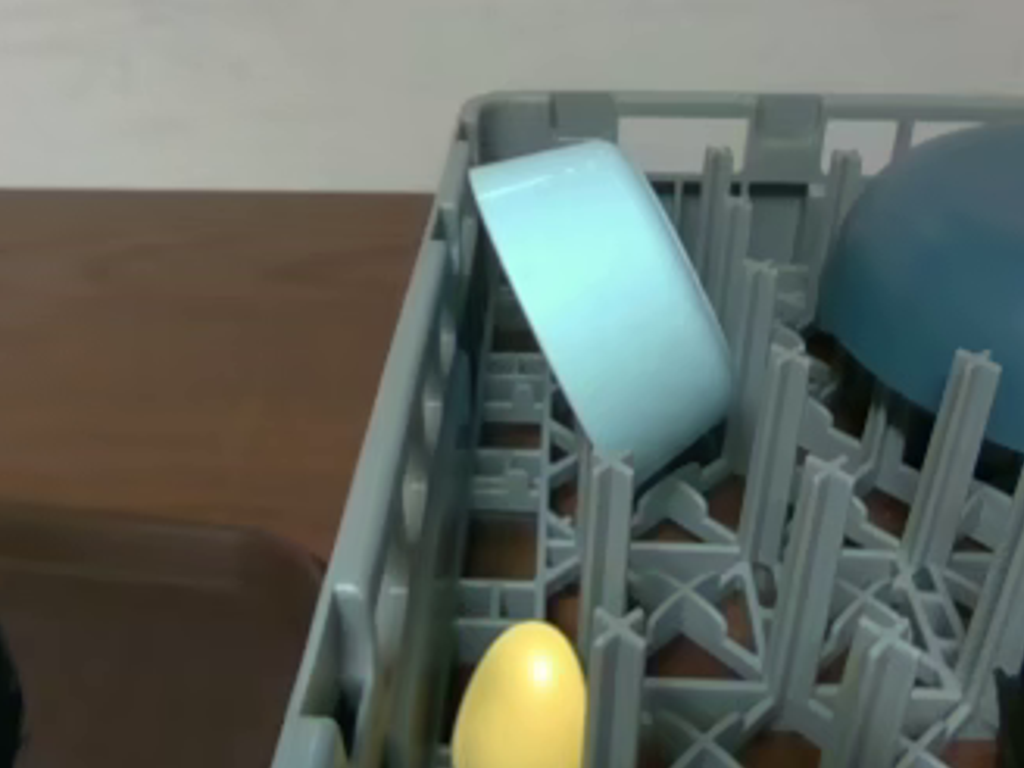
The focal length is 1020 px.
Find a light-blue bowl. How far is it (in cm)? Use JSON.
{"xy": [582, 232], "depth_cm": 29.2}
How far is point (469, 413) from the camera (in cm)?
35.6
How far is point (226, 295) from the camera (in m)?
0.52
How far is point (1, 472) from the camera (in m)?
0.39
